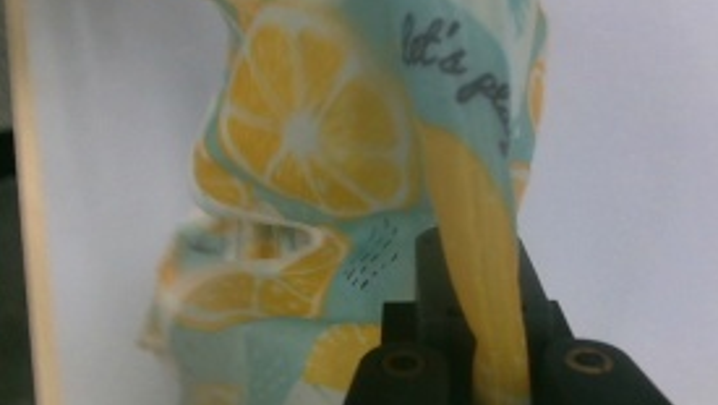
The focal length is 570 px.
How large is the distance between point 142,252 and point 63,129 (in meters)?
0.086

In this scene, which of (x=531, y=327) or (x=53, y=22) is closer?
(x=531, y=327)

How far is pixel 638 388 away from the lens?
0.209ft

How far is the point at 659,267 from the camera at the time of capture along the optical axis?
310mm

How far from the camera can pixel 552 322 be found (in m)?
0.081

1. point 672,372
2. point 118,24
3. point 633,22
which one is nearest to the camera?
point 672,372

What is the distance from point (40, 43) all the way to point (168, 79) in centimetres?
8.0

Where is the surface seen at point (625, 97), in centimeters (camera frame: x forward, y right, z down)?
(32.2, 15.6, -6.1)

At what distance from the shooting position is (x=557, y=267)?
315mm

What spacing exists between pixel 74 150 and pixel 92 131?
0.59 inches

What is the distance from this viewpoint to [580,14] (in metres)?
0.330

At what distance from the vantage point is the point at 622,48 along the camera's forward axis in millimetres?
326

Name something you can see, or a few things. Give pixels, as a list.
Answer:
- fabric (476,304)

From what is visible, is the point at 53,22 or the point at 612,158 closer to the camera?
the point at 612,158

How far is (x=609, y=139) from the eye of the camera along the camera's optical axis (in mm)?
320

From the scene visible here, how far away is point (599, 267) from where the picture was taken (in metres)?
0.313

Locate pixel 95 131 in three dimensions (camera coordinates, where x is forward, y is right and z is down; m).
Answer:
(0.347, -0.152, -0.040)

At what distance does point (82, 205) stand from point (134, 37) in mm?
102
